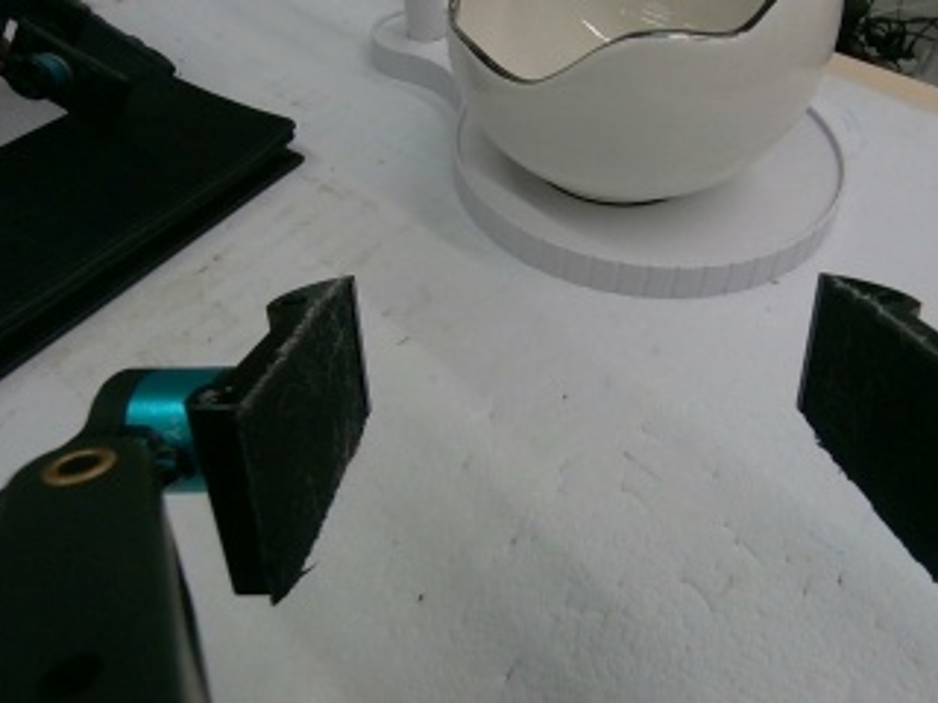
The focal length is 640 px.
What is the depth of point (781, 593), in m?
0.163
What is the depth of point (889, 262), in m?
0.247
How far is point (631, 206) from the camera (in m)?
0.240
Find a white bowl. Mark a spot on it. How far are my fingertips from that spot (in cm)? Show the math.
Where the fingertips would meet: pixel (583, 399), depth ≈ 11.2 cm
White bowl: pixel (634, 95), depth ≈ 18.0 cm
Ahead = object depth - fingertip depth = 18.0 - 11.2 = 6.8 cm
Right of the fingertips ≈ 2.0 cm
Down from the fingertips ≈ -8.1 cm
Straight-line distance = √(ahead² + right² + down²) = √(6.8² + 2.0² + (-8.1)²) = 10.8 cm
